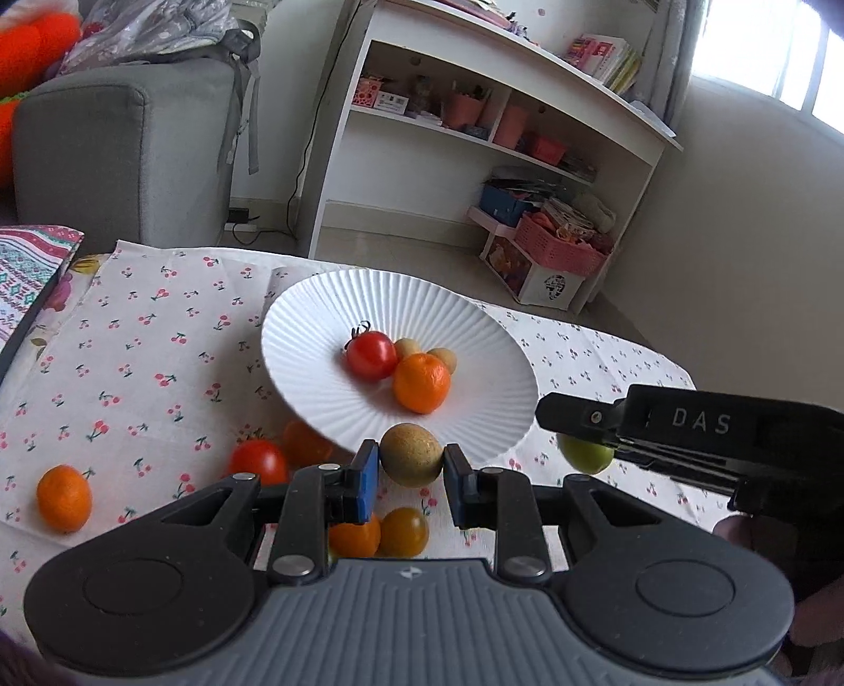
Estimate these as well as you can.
Where the white ribbed ceramic plate at pixel <488, 408> is the reference, is the orange oval tomato at pixel <347, 539> right or left of it in the photo? Return JSON. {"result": "left"}
For the white ribbed ceramic plate at pixel <488, 408> to reach the orange oval tomato at pixel <347, 539>, which depth direction relative to the camera is needed: farther or closer? Return JSON. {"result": "closer"}
Answer down or up: on screen, which way is the large red tomato at pixel <370, 351> from the orange oval tomato at pixel <347, 539>? Return JSON. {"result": "up"}
Measured from the camera's view, what's the offset of the large red tomato at pixel <370, 351> from the white ribbed ceramic plate at pixel <488, 408> in left/right, up/down and forward/back? (Unit: cm) Use signs: + is right and up and forward. Return JSON. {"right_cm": -8.8, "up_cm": 4.3, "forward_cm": -0.1}
If the gripper fingers can only open to 1.7 centimetres, is the large red tomato at pixel <370, 351> too wide to fit between them? Return JSON. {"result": true}
